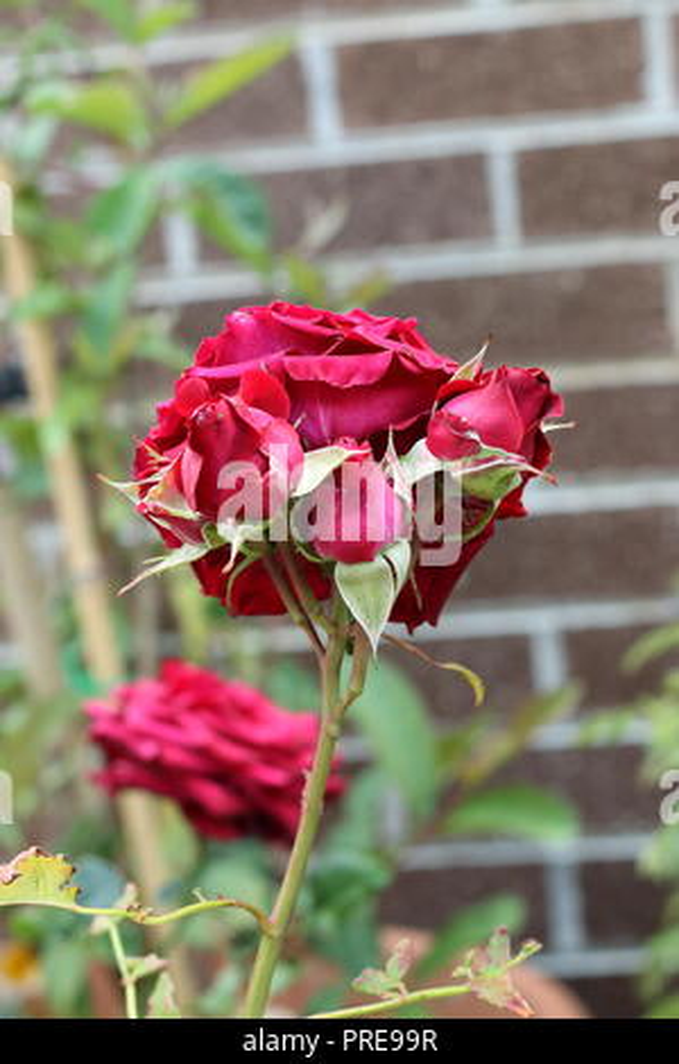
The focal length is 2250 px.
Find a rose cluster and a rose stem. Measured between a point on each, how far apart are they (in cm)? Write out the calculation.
Rose cluster: at (324, 442), depth ~ 66.4 cm
Rose stem: at (306, 811), depth ~ 67.9 cm
Offset across the image ~ 11.1 cm
Depth offset = 67.9 - 66.4 = 1.5 cm
Total distance = sqrt(offset across the image**2 + depth offset**2) = sqrt(11.1**2 + 1.5**2) = 11.2 cm
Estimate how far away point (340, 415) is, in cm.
65.9
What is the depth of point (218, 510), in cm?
65.1
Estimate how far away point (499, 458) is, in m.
0.644
